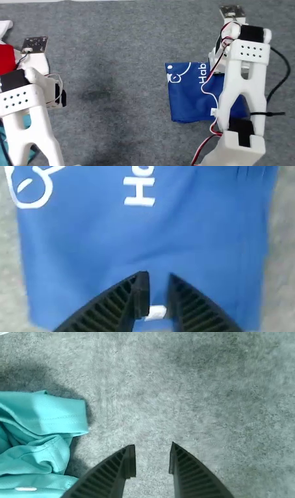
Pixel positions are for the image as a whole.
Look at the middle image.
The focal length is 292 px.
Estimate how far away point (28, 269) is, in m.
0.20
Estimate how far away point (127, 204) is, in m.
0.19
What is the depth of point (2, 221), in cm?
21.6
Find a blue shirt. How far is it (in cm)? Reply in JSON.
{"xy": [144, 207], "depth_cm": 19.5}
